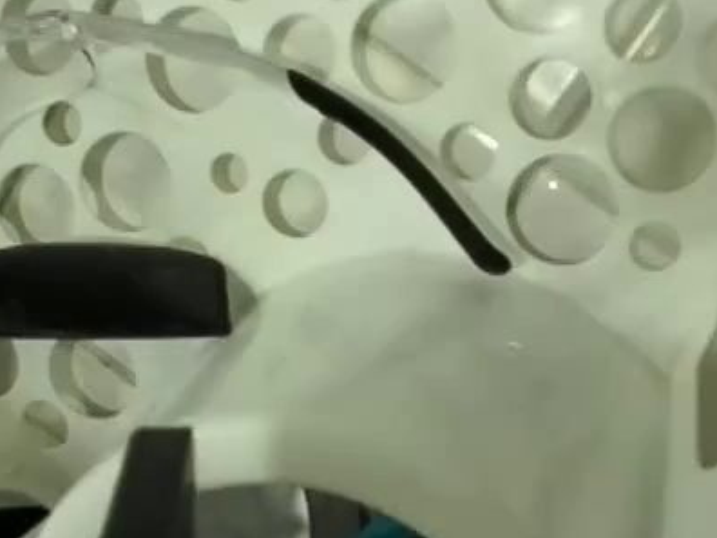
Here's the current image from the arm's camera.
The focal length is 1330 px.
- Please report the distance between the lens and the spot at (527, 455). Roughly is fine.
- Looking through the camera, the spot at (527, 455) is about 243 millimeters away.
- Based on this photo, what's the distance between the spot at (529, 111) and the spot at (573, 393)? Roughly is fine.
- The spot at (529, 111) and the spot at (573, 393) are 67 millimeters apart.
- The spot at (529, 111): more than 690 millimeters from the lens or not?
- no
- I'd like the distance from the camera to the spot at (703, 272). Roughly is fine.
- The camera sees the spot at (703, 272) at a depth of 298 millimeters.
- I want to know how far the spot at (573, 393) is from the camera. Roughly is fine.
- Measured from the camera, the spot at (573, 393) is 276 millimeters away.
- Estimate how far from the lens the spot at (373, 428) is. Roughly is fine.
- In this image, the depth of the spot at (373, 428) is roughly 233 millimeters.
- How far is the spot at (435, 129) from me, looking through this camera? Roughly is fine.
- The camera is separated from the spot at (435, 129) by 308 millimeters.
